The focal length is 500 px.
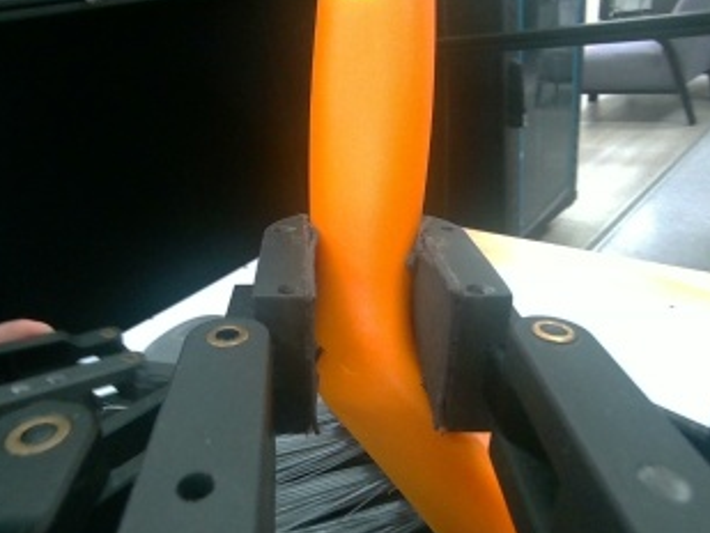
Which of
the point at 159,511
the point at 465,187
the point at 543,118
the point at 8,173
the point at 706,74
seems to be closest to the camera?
the point at 159,511

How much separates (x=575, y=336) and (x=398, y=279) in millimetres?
34

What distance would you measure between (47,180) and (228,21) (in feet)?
1.783

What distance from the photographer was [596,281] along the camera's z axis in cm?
47.0

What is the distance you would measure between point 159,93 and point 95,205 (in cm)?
28.2

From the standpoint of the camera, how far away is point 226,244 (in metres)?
1.289

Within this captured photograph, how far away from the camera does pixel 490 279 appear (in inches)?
3.20

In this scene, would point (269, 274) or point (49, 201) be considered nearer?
point (269, 274)

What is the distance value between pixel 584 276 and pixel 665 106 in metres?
3.585

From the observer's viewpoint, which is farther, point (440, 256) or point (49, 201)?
point (49, 201)

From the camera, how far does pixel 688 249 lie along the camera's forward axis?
178.5 centimetres

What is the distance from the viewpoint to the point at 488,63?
141.3 centimetres

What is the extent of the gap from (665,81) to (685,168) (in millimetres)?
888

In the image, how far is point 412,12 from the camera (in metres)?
0.088

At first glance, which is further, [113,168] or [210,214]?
[210,214]

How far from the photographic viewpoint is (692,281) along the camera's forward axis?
0.453m

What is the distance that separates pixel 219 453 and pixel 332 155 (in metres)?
0.058

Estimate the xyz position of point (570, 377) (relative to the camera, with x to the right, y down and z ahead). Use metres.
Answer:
(0.027, 0.014, 0.065)

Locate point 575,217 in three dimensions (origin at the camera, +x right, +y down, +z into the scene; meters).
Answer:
(0.907, -0.204, 2.118)

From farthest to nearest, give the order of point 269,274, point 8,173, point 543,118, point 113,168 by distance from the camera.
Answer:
point 543,118 → point 113,168 → point 8,173 → point 269,274

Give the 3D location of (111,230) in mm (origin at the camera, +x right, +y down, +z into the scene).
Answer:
(-535, -78, 1064)

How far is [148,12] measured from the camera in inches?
39.63

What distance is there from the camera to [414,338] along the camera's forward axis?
9.7 cm
